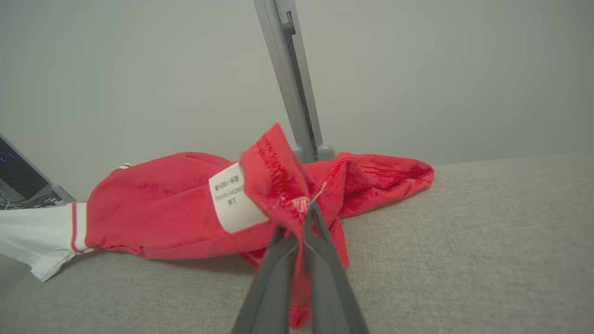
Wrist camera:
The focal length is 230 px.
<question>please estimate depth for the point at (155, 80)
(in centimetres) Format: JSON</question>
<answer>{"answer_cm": 52.7}</answer>
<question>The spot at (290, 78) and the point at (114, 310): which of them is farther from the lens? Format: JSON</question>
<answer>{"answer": "spot at (290, 78)"}</answer>
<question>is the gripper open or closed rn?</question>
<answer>Closed, pinching some fabric</answer>
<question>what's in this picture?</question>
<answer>A gripper is pinching a piece of crumpled red fabric with white parts on a grey surface, with a pale wall or panel and a metal post behind it.</answer>
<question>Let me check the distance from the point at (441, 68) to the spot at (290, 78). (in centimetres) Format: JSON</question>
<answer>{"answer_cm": 28.2}</answer>
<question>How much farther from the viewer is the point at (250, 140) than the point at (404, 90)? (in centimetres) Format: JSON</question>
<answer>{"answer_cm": 15.4}</answer>
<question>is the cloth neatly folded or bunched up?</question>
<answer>It's bunched up and crumpled, not neatly folded.</answer>
